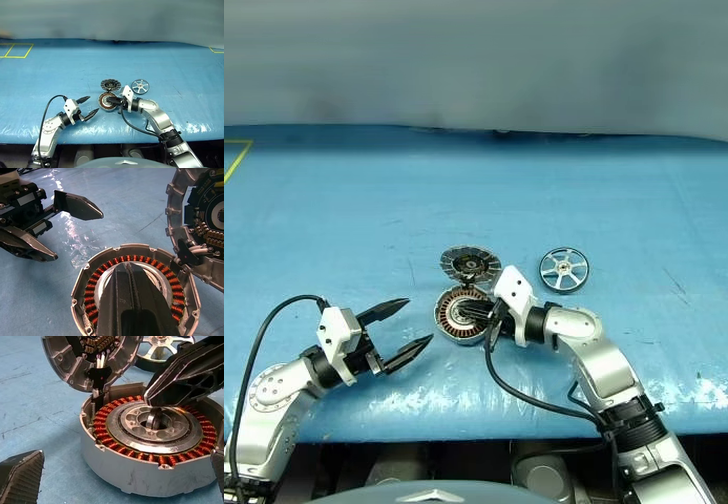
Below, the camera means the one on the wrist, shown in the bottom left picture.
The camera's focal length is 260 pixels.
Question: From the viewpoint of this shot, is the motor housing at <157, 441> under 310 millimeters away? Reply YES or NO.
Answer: YES

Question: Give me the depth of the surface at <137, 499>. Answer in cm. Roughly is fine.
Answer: About 15 centimeters

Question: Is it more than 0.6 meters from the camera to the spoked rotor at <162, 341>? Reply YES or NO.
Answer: NO

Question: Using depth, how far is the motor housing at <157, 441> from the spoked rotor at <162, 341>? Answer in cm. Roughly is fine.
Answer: About 19 centimeters

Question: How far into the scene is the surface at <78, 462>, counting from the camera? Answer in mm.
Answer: About 171 millimeters

